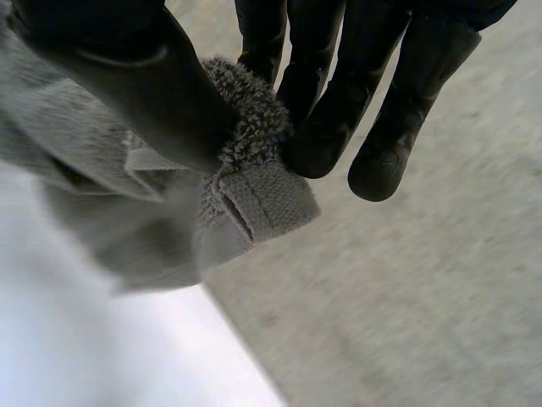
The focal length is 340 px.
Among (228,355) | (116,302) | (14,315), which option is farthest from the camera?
(228,355)

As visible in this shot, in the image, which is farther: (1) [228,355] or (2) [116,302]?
(1) [228,355]

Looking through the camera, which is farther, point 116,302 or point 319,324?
point 319,324

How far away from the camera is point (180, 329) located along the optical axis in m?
0.535

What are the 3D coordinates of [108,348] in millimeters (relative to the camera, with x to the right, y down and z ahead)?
(-196, 182, 407)

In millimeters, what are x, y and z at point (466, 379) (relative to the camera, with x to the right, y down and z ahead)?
(300, 270, 500)

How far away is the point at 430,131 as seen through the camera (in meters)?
0.558

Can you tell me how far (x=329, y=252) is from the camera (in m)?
0.599

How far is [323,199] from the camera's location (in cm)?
61.2

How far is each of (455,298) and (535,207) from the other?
18.0cm

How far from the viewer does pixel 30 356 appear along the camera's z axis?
13.08 inches

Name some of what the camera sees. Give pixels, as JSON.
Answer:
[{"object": "towel", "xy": [262, 198]}]

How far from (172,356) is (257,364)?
0.668 feet

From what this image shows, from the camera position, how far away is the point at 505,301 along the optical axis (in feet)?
1.616

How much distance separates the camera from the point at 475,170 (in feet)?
1.727

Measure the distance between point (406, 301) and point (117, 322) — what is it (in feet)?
1.447

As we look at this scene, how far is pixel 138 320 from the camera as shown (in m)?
0.481

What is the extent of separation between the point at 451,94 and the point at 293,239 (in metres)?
0.367
